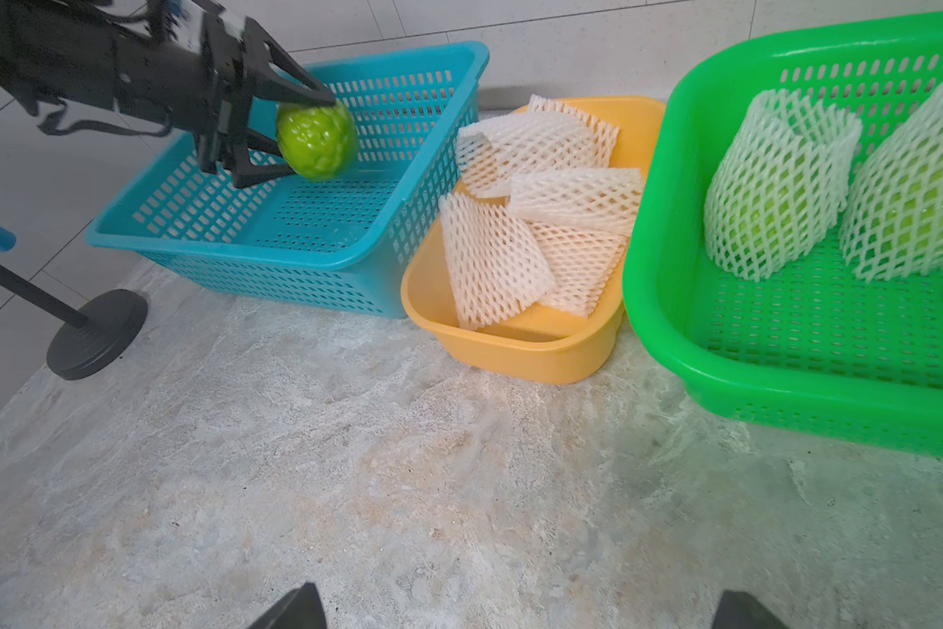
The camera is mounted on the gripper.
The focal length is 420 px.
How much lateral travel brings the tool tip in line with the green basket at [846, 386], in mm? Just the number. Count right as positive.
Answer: +131
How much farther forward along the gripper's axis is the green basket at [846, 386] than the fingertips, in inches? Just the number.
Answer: 3.4
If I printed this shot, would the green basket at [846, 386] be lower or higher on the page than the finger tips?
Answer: higher
